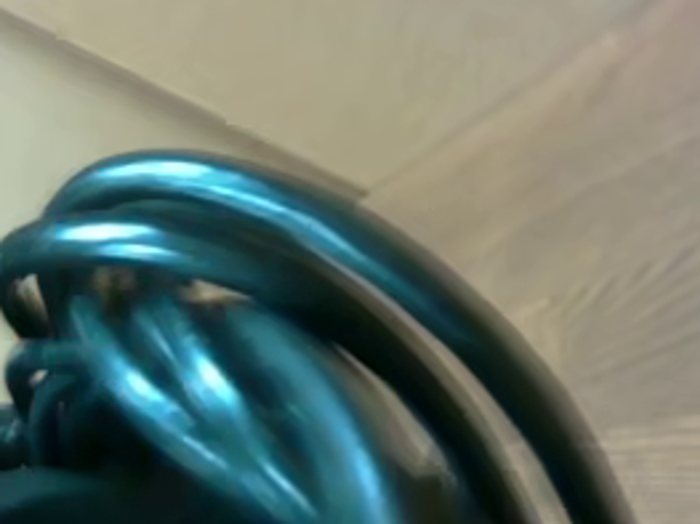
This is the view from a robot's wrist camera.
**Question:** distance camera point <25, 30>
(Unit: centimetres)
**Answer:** approx. 108.6 cm

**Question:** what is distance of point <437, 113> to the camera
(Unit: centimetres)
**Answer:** approx. 97.9 cm

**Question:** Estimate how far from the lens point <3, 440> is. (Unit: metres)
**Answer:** approx. 0.137 m

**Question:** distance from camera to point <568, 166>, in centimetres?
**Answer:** approx. 76.2 cm

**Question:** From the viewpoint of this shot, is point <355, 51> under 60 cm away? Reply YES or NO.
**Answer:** NO

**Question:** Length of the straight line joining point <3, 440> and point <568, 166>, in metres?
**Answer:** approx. 0.677 m

